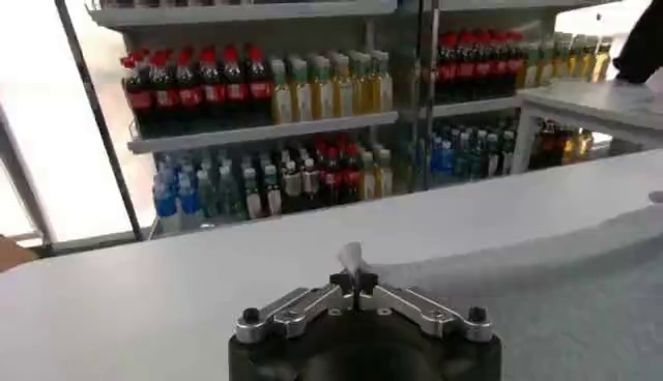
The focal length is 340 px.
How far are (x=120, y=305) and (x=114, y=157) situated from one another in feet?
2.688

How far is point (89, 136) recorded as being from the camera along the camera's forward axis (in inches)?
62.20

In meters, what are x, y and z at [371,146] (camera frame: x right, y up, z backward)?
(0.155, 0.194, -1.374)

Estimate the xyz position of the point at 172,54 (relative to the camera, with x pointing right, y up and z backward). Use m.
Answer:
(-0.524, 0.460, -1.110)

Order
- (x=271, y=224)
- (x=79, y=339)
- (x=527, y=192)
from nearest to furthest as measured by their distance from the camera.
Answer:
1. (x=79, y=339)
2. (x=271, y=224)
3. (x=527, y=192)

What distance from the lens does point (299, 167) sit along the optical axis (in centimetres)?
124.9

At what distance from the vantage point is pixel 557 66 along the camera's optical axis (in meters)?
1.364

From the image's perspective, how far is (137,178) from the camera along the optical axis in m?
1.685

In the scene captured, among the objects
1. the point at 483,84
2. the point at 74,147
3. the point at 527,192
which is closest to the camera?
the point at 527,192

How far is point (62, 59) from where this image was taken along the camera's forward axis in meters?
1.442

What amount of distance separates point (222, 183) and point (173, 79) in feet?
1.172

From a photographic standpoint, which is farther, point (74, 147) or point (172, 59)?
point (74, 147)

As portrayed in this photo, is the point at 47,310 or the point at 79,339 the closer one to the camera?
the point at 79,339

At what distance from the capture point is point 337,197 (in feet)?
4.280

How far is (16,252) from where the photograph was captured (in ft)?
5.021

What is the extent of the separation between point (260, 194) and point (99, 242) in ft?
3.634

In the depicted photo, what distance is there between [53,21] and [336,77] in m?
1.212

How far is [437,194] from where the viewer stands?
0.477m

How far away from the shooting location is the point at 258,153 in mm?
1364

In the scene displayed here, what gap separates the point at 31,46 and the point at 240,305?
174.9 cm

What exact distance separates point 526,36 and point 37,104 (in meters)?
2.273

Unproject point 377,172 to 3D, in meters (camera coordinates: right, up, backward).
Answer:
(0.174, 0.087, -1.326)

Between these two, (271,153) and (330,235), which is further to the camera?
(271,153)
